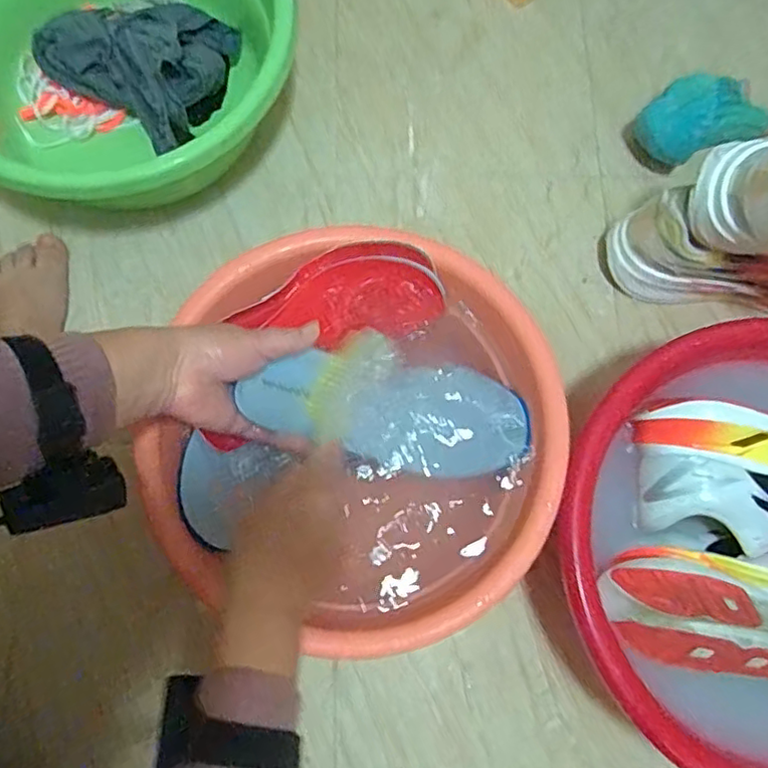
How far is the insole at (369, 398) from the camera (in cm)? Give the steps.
Edge pixels: (266, 366), (528, 455)
True span ≈ 23.1 cm
Span in the image = √((528 - 266)² + (455 - 366)²) = 277 px
Focal length ≈ 620 px
Distance = focal length × true span / span in the image = 620 × 23.1 / 277 = 51.7 cm
